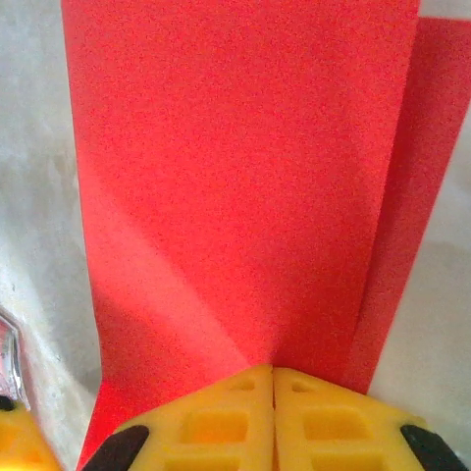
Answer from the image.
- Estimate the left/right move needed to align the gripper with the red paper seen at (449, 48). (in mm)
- right 24mm
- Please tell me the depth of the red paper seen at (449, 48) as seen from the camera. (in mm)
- about 55mm
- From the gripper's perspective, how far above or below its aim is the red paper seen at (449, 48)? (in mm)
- up 73mm
